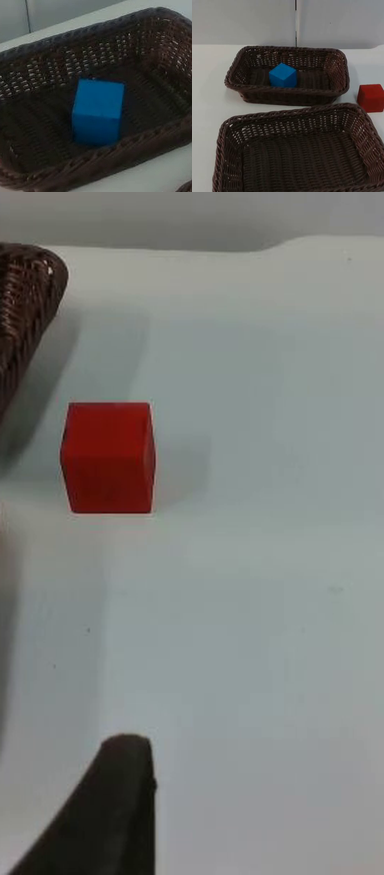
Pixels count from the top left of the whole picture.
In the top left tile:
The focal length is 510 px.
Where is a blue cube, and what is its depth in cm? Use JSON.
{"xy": [98, 113], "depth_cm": 52.0}
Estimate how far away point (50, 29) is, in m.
0.733
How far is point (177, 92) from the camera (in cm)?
61.4
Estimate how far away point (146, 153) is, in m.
0.532
